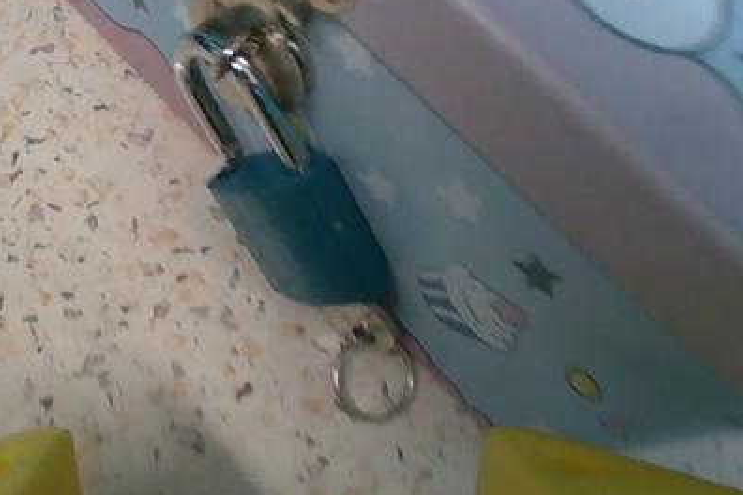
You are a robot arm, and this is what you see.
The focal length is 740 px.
Input: Which side of the pale blue cartoon tin seen at (603,17) do I nudge, right or left, so it ends up closer to the middle of the image?
Output: Right.
Input: If you read the image row by row starting at the top edge, which of the padlock seen at (299,227) or the key seen at (363,334) comes up first?
Output: The padlock.
